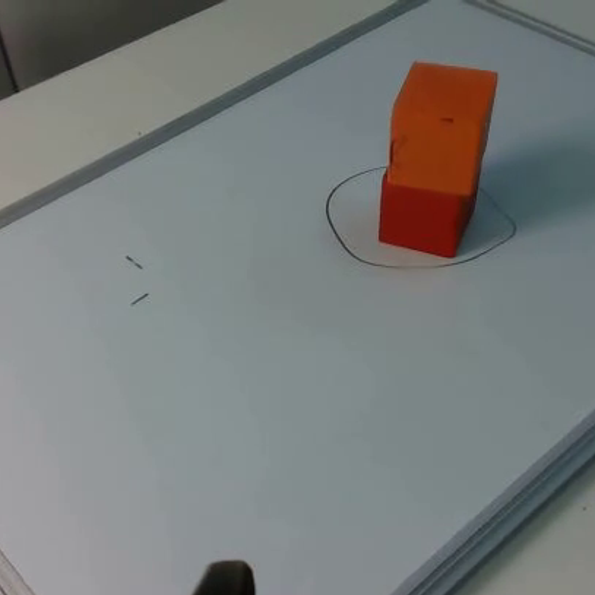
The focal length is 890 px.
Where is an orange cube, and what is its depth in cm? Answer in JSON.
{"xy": [440, 124], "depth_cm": 49.0}
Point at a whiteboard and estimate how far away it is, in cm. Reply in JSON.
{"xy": [154, 380], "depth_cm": 51.3}
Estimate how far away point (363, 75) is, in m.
0.711
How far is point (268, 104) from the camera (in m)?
0.692
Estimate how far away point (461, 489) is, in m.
0.456
